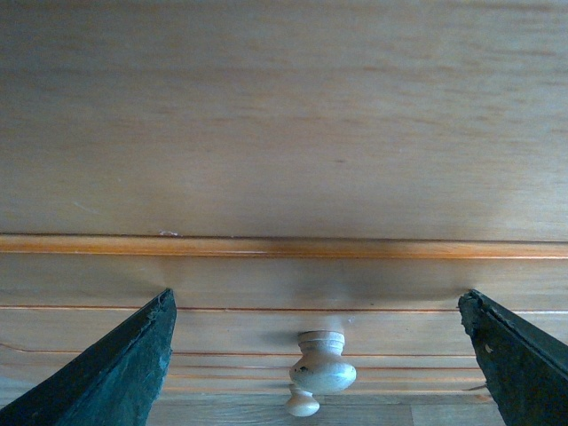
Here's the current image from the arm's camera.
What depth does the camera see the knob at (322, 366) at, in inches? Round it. About 5 in
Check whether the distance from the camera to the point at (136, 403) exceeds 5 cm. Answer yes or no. Yes
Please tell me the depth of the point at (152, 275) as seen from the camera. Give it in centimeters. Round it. About 9 cm
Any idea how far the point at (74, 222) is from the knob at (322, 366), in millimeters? About 95 mm
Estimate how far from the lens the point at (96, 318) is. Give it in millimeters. About 123 mm
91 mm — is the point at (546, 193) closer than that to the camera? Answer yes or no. Yes
